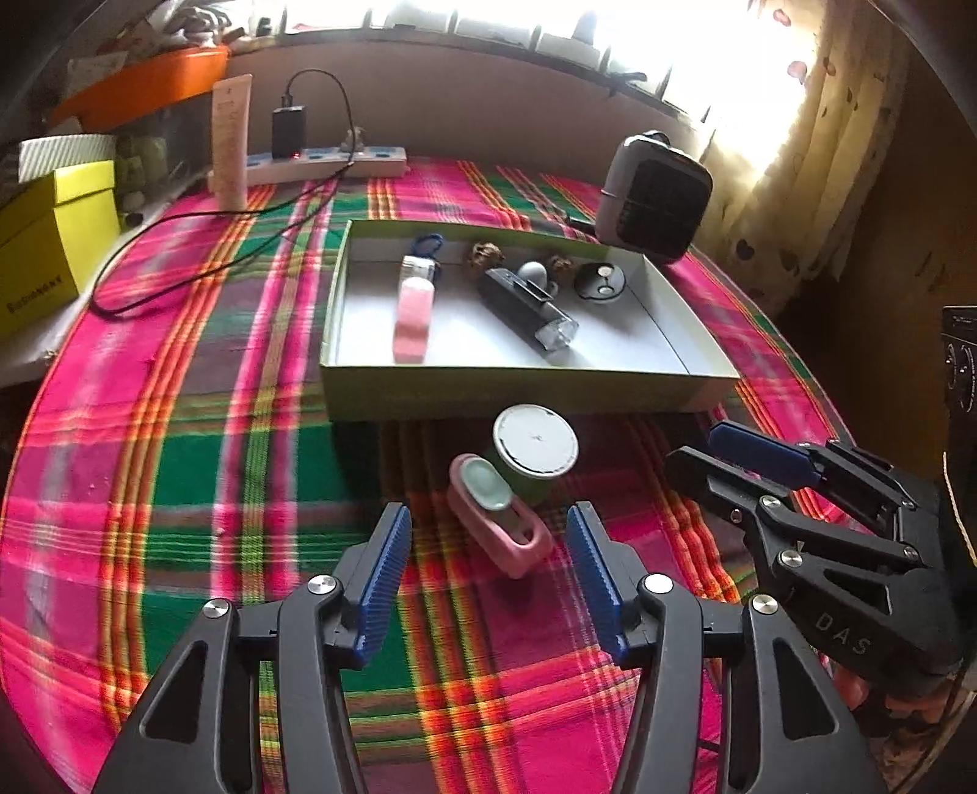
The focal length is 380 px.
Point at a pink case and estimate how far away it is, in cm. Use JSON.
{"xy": [510, 555], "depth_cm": 12.6}
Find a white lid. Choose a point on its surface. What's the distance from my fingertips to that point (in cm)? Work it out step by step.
Where the fingertips would meet: at (487, 513), depth ≈ 13.1 cm
White lid: at (534, 439), depth ≈ 14.4 cm
Ahead = object depth - fingertip depth = 14.4 - 13.1 = 1.3 cm
Right of the fingertips ≈ 1.8 cm
Down from the fingertips ≈ -2.5 cm
Distance = √(ahead² + right² + down²) = √(1.3² + 1.8² + (-2.5)²) = 3.3 cm
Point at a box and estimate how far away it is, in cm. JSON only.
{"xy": [642, 351], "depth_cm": 25.1}
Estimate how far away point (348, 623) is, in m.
0.068
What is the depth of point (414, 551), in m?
0.138
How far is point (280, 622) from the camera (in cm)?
6.1
